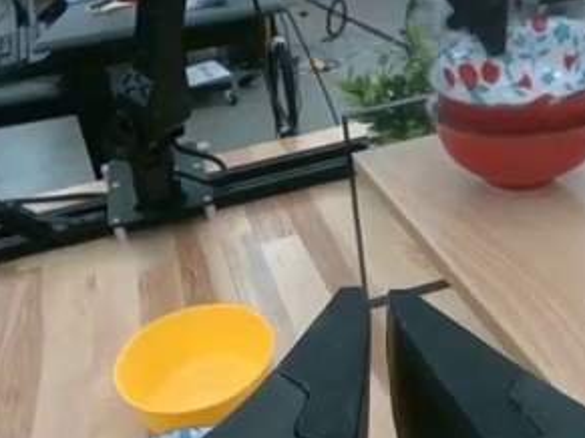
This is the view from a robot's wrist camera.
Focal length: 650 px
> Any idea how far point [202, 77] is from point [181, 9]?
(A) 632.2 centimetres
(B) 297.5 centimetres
(B)
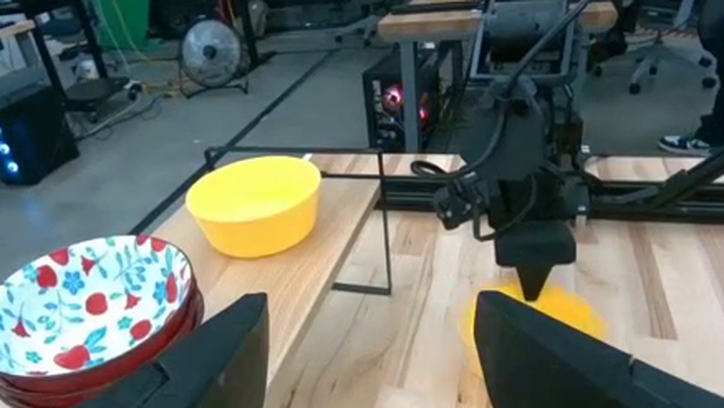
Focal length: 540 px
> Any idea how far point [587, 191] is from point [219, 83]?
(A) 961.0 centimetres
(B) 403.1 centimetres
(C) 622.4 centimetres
(B)
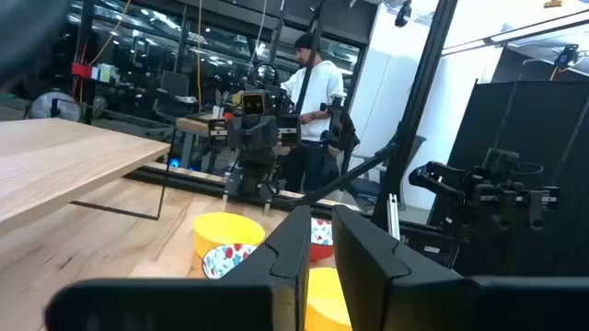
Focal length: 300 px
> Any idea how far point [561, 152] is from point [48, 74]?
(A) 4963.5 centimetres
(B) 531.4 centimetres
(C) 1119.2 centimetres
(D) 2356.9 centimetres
(B)
